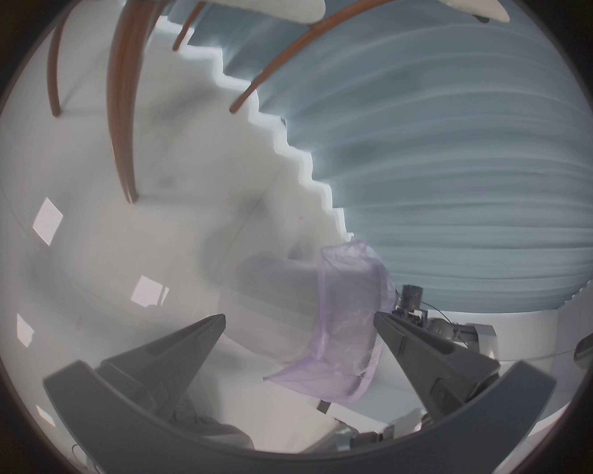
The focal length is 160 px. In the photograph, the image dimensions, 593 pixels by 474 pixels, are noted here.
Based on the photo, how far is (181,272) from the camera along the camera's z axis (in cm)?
37.6

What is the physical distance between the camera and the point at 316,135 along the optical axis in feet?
1.889

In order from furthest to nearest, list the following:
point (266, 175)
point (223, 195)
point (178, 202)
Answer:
point (266, 175) → point (223, 195) → point (178, 202)

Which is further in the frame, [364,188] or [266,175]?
[364,188]

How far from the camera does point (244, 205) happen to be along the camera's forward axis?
1.745 ft

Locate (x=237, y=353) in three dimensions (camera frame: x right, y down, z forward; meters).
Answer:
(-0.206, 0.408, 0.468)

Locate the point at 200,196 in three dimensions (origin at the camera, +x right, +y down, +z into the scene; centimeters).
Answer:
(-28.4, -12.1, 42.3)

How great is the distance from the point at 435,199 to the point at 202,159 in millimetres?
905

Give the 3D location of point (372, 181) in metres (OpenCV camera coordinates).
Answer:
(0.348, -0.257, 0.669)

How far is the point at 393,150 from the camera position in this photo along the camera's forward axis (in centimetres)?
50.9

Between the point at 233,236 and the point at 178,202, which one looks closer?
the point at 178,202

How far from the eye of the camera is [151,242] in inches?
12.81

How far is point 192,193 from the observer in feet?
1.330

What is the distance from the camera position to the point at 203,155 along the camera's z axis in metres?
0.423

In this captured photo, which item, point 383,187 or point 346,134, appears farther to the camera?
point 383,187

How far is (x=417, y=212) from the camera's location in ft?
2.125

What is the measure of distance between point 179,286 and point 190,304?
0.206 feet

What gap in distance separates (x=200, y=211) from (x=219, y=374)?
1.783 ft

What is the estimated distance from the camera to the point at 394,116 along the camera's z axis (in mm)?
386

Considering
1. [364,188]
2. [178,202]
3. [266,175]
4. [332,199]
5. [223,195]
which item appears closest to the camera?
[178,202]

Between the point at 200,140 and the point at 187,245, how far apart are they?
12.94 inches

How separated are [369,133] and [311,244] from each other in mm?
540

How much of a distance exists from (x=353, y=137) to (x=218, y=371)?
0.961 metres
